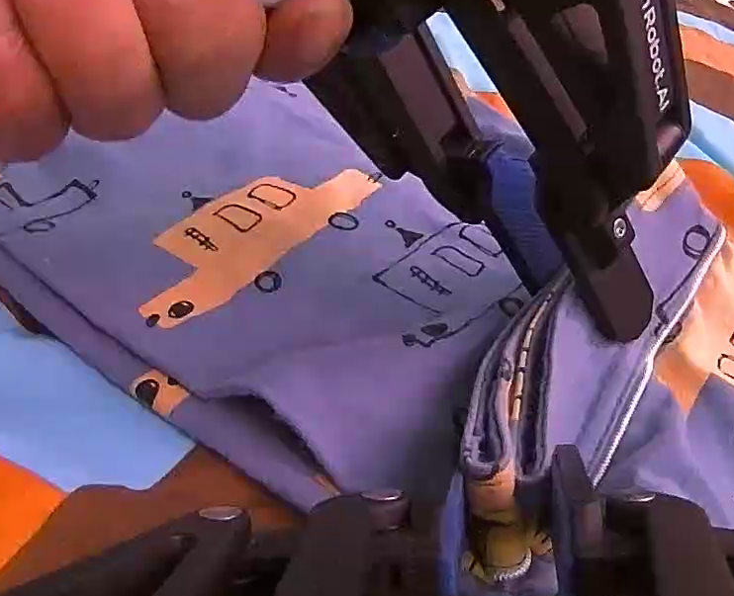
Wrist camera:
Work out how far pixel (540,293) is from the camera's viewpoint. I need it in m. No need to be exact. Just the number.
0.19

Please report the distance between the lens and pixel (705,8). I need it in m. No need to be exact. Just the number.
0.49

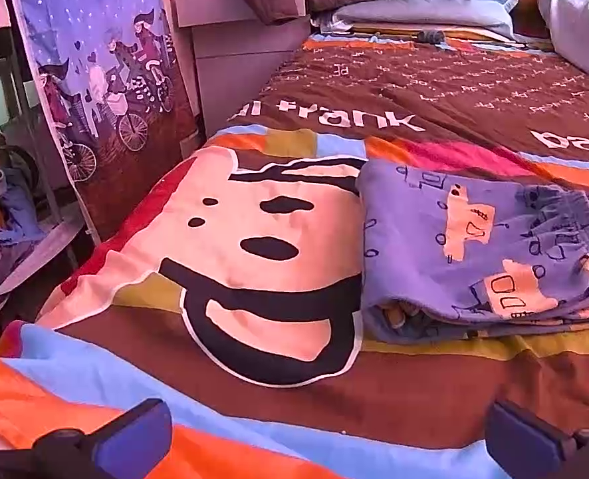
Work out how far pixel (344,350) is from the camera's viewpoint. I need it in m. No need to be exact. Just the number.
0.28

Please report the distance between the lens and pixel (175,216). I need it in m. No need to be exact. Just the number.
0.42

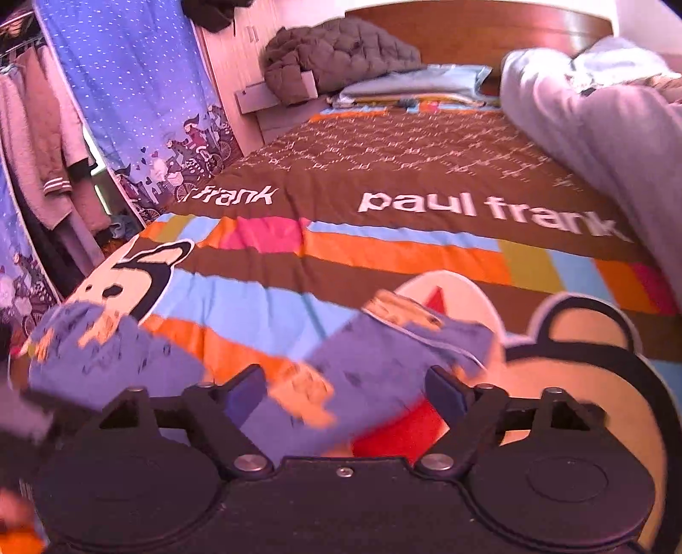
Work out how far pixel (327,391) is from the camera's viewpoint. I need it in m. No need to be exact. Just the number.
0.24

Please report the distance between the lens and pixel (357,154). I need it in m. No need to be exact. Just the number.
0.67

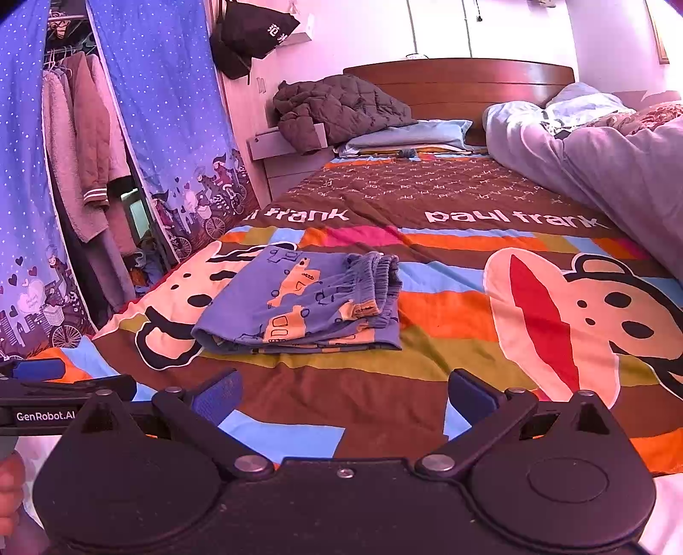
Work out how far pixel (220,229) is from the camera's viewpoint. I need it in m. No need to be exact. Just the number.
1.17

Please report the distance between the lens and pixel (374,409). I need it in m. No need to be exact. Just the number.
0.24

